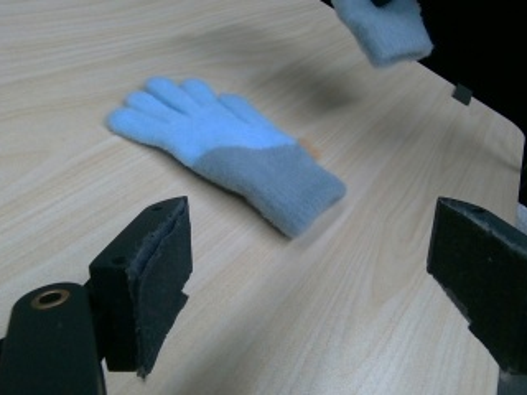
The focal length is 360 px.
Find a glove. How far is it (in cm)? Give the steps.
Pixel: (208, 127)
Edges: (137, 90), (329, 205)
Apparent size = sqrt((329 - 137)**2 + (205 - 90)**2) = 224 px
Real size ~ 13.2 cm
Distance from the camera = focal length * real size / apparent size = 360 * 13.2 / 224 = 21.2 cm
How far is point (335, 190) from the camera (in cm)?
20.1
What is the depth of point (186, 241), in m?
0.096
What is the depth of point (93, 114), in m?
0.194
